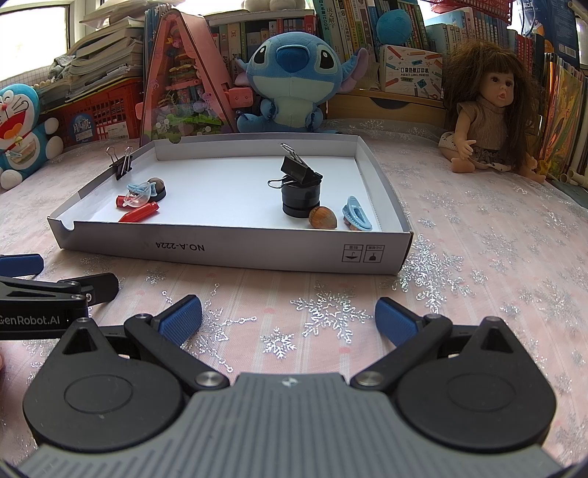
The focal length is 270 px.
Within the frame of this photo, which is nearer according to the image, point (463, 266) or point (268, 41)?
point (463, 266)

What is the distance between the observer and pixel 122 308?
0.492 feet

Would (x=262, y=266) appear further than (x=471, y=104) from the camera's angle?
No

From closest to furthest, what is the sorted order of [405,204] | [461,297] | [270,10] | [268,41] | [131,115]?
[461,297], [405,204], [268,41], [270,10], [131,115]

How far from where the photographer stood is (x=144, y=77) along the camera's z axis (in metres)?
0.448

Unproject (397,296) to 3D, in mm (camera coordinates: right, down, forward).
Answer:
(69, 40, 164)

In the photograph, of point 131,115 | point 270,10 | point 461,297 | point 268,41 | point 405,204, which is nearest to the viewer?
point 461,297

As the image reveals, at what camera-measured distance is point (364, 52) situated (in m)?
0.388

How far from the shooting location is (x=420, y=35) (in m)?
0.407

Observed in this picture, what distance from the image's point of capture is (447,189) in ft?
0.955

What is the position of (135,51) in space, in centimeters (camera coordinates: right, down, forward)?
(-31.3, -36.9, 39.5)

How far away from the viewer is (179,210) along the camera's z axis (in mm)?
250

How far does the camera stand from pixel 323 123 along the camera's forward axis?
45.8cm

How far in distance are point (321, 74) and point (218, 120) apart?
0.580 feet

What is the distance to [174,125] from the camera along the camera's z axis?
40.8 cm

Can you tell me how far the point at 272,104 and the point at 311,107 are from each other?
0.191ft

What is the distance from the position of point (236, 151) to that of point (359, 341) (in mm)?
305

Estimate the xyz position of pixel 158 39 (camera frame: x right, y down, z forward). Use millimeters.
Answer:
(-208, -306, 313)

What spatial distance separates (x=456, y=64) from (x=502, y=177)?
0.645ft

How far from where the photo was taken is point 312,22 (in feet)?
1.255

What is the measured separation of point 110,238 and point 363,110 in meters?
0.453

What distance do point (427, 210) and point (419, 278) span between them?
10.4 cm

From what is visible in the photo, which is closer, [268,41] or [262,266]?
[262,266]
